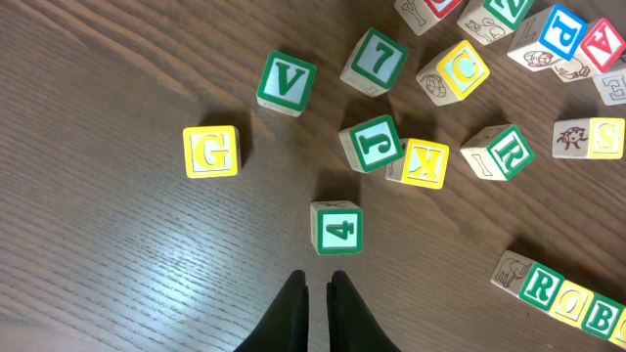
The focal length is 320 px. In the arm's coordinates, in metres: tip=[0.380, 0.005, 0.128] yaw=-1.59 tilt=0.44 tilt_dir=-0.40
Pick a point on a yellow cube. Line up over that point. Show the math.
Yellow cube: at (418, 170)
Spot straight below the gripper: (280, 212)
Offset right in the picture: about 0.088 m
Offset up in the picture: about 0.033 m
Picture right, in the arm's axes = (cos(yaw), sin(yaw)) = (cos(-1.59), sin(-1.59)) = (-0.019, -1.000)
Picture up, in the arm's axes = (-sin(yaw), cos(yaw)) = (1.000, -0.019)
Move = offset right * picture right + offset up * picture up = 0.088 * (-0.019, -1.000) + 0.033 * (1.000, -0.019) = (0.031, -0.089) m
Goal = tip + move = (0.380, 0.005) + (0.031, -0.089) = (0.411, -0.084) m
Distance to move = sqrt(0.031^2 + (-0.089)^2) = 0.094 m
Lined up before moving (within 0.02 m)? 0.094 >= 0.02, so no
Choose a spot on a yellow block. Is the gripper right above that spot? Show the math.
Yellow block: at (574, 297)
Spot straight below the gripper: (280, 212)
Offset right in the picture: about 0.220 m
Offset up in the picture: about -0.063 m
Picture right, in the arm's axes = (cos(yaw), sin(yaw)) = (cos(-1.59), sin(-1.59)) = (-0.019, -1.000)
Picture up, in the arm's axes = (-sin(yaw), cos(yaw)) = (1.000, -0.019)
Move = offset right * picture right + offset up * picture up = 0.220 * (-0.019, -1.000) + (-0.063) * (1.000, -0.019) = (-0.067, -0.219) m
Goal = tip + move = (0.380, 0.005) + (-0.067, -0.219) = (0.313, -0.214) m
Distance to move = sqrt((-0.067)^2 + (-0.219)^2) = 0.229 m
Lined up (within 0.02 m)? 0.229 >= 0.02, so no
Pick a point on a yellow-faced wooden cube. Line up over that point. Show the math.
Yellow-faced wooden cube: at (211, 142)
Spot straight below the gripper: (280, 212)
Offset right in the picture: about -0.043 m
Offset up in the picture: about 0.048 m
Picture right, in the arm's axes = (cos(yaw), sin(yaw)) = (cos(-1.59), sin(-1.59)) = (-0.019, -1.000)
Picture up, in the arm's axes = (-sin(yaw), cos(yaw)) = (1.000, -0.019)
Move = offset right * picture right + offset up * picture up = -0.043 * (-0.019, -1.000) + 0.048 * (1.000, -0.019) = (0.049, 0.042) m
Goal = tip + move = (0.380, 0.005) + (0.049, 0.042) = (0.429, 0.047) m
Distance to move = sqrt(0.049^2 + 0.042^2) = 0.065 m
Lined up before moving (within 0.02 m)? 0.065 >= 0.02, so no
